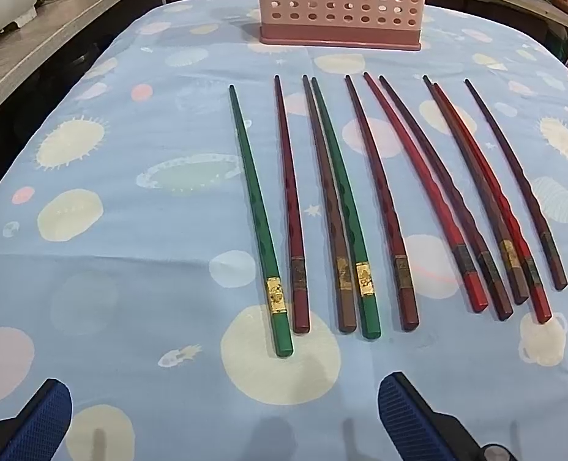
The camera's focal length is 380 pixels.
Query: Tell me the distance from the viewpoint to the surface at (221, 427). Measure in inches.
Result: I'd say 5.5 inches.
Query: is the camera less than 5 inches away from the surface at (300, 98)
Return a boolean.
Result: False
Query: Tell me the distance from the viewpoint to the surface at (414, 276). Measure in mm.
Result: Looks like 192 millimeters.
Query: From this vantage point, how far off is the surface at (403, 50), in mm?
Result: Around 374 millimeters.
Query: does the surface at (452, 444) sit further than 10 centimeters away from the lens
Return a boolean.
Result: False
